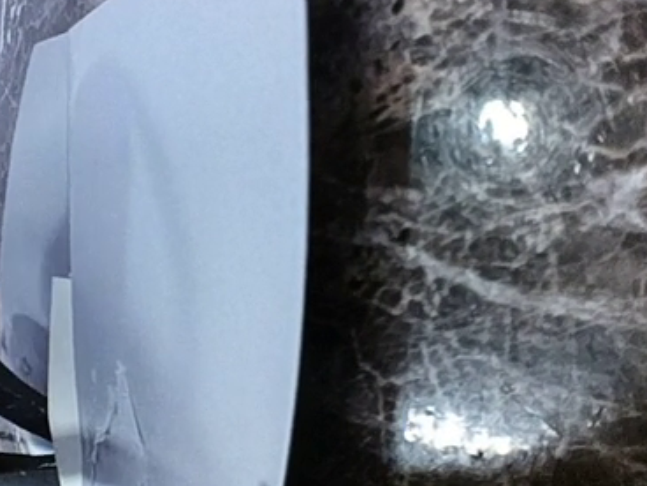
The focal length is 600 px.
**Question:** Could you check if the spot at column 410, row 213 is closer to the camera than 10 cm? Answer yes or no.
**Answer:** yes

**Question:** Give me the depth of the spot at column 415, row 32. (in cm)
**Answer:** about 7.1 cm

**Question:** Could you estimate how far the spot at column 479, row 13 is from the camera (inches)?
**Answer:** about 2.5 in

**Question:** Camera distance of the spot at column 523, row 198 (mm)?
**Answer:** about 63 mm

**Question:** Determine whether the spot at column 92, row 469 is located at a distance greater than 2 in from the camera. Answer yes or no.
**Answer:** yes

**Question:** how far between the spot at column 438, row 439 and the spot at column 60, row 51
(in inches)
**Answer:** about 5.7 in

